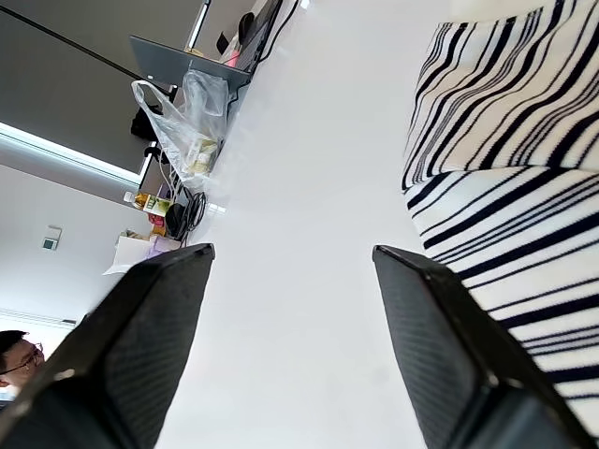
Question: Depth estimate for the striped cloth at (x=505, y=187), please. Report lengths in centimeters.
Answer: 11.5 centimeters.

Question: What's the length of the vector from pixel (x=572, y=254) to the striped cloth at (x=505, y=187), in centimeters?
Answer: 3.5 centimeters.

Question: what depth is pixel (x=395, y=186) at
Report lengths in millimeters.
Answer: 177 millimeters.

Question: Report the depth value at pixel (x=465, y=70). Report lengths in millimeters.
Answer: 157 millimeters.

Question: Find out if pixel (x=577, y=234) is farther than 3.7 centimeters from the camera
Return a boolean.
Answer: True

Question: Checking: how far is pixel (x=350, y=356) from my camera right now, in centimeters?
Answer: 16.4 centimeters.

